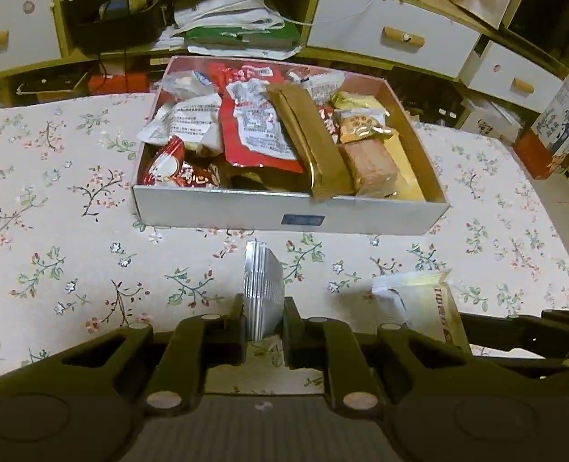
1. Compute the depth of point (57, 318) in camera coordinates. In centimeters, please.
18.2 cm
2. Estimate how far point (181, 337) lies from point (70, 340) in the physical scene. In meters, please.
0.151 m
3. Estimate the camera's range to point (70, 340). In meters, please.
0.177 m
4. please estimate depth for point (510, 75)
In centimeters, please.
74.5 cm
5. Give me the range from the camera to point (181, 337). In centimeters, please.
8.5 cm
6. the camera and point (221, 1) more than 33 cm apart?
Yes
